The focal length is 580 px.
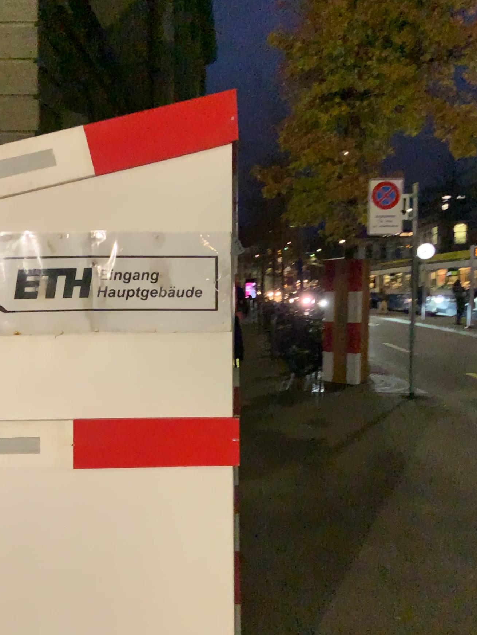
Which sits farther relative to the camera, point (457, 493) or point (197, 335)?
point (457, 493)

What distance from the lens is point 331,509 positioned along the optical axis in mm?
3952

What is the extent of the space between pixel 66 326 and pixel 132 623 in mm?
932

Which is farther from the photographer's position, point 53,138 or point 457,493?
point 457,493

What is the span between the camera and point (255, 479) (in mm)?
4618

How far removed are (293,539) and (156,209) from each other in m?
2.47

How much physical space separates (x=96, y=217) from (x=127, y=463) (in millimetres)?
741

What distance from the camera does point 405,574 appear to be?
10.1 feet

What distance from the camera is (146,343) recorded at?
175cm

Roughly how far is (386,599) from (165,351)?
1905 mm

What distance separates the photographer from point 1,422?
174 centimetres

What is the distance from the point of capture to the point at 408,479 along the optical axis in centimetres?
457

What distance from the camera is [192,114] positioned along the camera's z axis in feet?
5.54

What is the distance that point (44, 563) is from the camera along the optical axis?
1.76 m

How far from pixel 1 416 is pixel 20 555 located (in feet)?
1.41

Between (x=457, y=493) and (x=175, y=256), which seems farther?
(x=457, y=493)

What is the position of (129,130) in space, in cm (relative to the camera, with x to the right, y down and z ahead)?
(-32, -55, 168)

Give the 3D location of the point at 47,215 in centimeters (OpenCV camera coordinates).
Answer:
(-57, -31, 172)

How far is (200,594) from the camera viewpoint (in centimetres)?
177

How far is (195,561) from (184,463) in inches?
12.2

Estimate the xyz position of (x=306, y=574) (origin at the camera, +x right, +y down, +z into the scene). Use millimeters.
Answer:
(359, 1351, 3048)
